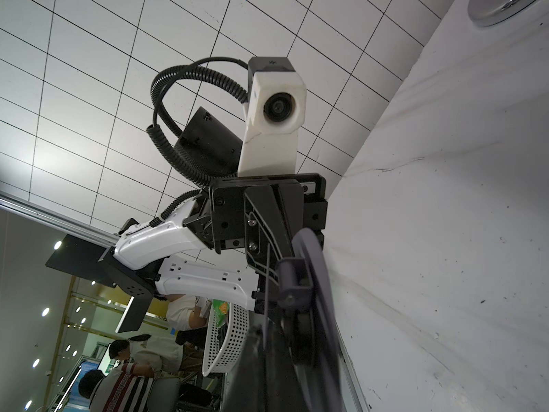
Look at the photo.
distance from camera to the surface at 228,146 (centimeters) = 23.2
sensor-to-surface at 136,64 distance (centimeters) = 53.3
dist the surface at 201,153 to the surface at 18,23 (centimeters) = 64.3
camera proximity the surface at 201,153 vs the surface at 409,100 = surface at 201,153
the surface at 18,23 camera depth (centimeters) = 48.1
